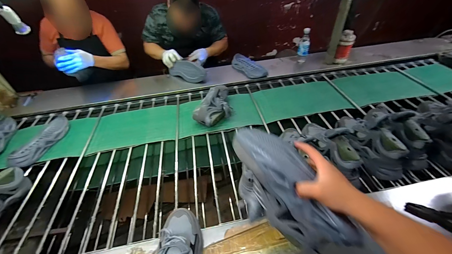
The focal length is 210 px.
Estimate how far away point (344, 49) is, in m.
1.287
